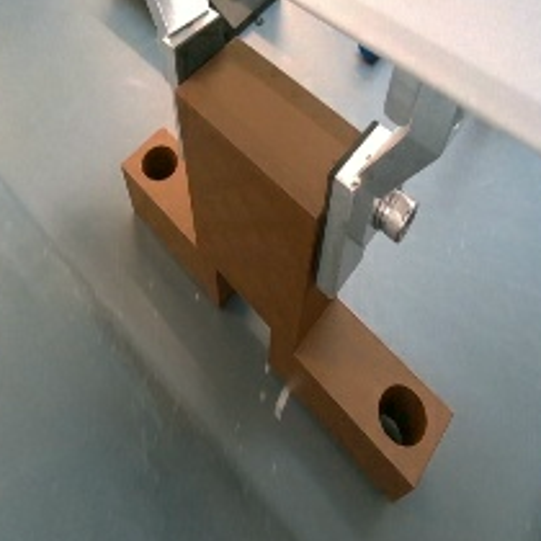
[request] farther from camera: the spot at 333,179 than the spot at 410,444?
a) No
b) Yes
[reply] a)
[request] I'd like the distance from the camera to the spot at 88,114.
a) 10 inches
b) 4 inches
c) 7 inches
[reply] a)
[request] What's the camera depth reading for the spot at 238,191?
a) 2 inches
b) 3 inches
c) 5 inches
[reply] c)
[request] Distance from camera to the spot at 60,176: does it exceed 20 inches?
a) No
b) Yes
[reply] a)
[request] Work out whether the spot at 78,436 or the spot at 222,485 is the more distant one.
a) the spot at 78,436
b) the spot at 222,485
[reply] b)
